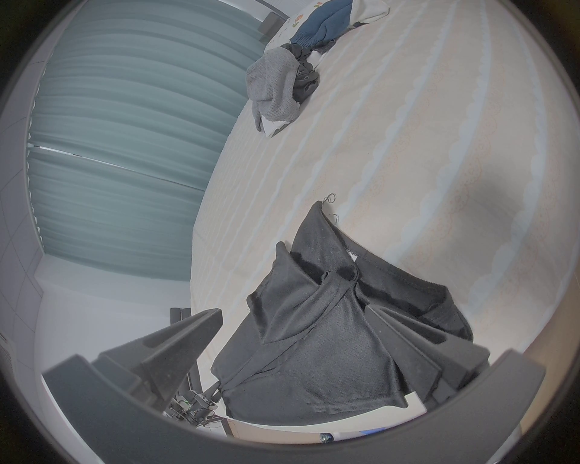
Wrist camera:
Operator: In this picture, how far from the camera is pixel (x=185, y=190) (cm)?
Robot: I'd estimate 138.4 cm.
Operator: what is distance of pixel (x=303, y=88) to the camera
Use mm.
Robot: Somewhere near 265 mm.
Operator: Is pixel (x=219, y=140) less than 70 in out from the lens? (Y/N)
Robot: Y
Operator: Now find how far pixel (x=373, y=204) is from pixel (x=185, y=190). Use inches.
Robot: About 68.1 in.
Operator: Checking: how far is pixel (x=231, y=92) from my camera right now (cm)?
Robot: That's 99.8 cm.
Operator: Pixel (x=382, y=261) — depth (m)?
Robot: Close to 0.132 m.
